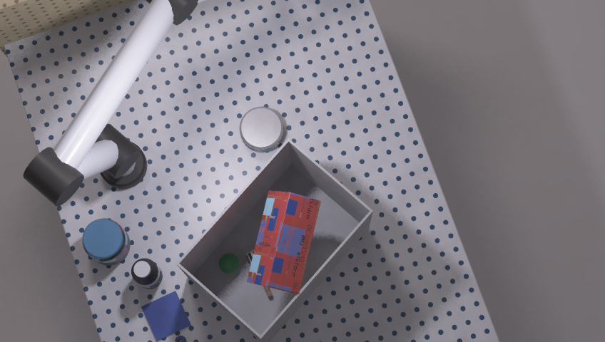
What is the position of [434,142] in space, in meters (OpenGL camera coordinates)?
(0.317, 0.070, -3.391)

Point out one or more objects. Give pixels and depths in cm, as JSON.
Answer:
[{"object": "box", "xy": [284, 241], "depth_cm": 245.0}, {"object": "jar", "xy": [105, 241], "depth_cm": 261.1}]

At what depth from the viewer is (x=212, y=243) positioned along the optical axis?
2.623 m

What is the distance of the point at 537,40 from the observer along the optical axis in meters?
3.434

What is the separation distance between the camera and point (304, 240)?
2469 mm

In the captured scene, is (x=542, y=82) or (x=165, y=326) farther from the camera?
(x=542, y=82)

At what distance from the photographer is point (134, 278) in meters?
2.605

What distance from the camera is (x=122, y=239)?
2.617m

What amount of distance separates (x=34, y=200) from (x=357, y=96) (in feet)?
3.272

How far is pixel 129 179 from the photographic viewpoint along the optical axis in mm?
2696

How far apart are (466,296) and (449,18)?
38.62 inches

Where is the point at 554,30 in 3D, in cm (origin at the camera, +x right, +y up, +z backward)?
(61.6, 34.2, -343.8)

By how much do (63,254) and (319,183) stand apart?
927 millimetres

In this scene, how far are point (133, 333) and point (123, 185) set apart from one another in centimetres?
28.2

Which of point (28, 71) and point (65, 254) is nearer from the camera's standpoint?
point (28, 71)

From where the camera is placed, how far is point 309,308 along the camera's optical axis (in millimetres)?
2682

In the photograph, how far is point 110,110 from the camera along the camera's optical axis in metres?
2.435
